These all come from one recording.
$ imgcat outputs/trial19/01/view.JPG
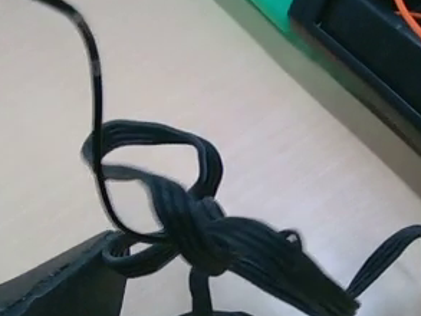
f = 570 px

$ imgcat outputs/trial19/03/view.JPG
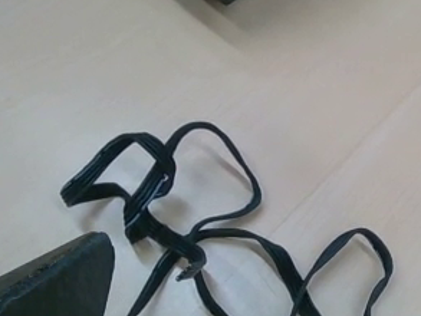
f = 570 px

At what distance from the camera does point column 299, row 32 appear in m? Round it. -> 0.29 m
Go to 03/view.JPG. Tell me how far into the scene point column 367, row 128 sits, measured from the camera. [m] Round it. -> 0.27 m
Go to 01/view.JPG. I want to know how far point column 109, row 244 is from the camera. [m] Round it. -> 0.14 m
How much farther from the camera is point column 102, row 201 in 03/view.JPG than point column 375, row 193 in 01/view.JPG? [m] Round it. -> 0.06 m
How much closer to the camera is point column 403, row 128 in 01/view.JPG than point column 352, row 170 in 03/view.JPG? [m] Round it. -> 0.08 m
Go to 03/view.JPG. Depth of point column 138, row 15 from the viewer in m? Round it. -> 0.30 m
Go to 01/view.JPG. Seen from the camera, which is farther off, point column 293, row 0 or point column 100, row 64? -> Point column 100, row 64
